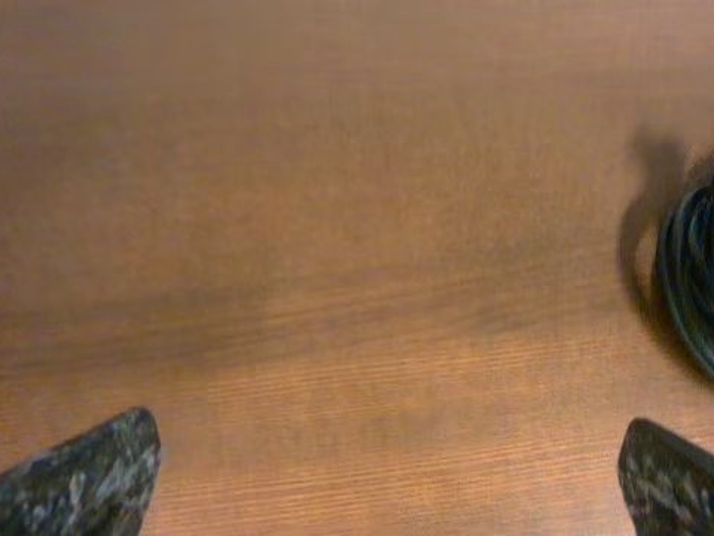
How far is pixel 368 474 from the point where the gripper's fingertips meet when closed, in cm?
13.7

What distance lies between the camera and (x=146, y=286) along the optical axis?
263 millimetres

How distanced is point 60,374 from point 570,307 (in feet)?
0.845

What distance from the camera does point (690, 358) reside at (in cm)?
23.0

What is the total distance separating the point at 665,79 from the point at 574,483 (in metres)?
0.266

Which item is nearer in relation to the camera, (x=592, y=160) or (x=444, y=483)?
(x=444, y=483)

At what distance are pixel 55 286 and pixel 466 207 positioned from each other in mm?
224

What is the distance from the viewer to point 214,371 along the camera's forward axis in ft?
0.795

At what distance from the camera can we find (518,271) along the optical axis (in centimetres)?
25.5

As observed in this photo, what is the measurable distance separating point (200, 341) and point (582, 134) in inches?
9.95

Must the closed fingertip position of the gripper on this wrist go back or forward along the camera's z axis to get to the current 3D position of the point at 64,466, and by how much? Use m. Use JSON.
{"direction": "back", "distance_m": 0.022}

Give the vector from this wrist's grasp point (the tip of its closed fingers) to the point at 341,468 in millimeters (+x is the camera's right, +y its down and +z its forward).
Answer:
(-14, 57, 126)

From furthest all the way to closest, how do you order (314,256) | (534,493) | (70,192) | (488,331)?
(70,192), (314,256), (488,331), (534,493)

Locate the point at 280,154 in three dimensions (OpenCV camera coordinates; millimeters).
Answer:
(-45, -68, 294)

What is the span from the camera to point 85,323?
25.7cm

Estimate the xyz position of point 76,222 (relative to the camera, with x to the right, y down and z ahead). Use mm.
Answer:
(-155, -25, 282)

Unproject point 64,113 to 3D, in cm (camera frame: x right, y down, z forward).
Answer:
(-18.0, -9.6, 31.4)

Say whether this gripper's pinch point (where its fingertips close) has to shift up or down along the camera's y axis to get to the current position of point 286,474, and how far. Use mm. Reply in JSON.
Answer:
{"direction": "down", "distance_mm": 59}

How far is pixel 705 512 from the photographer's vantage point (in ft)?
0.222

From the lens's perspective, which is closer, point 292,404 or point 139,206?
point 292,404

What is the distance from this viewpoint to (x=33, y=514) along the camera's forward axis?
66mm

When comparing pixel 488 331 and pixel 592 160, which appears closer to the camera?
pixel 488 331

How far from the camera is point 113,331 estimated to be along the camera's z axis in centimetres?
25.4

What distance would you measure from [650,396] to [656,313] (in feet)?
0.148

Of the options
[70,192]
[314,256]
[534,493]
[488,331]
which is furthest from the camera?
[70,192]

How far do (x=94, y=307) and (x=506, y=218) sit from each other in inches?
8.86

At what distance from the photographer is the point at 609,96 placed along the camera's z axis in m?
0.301
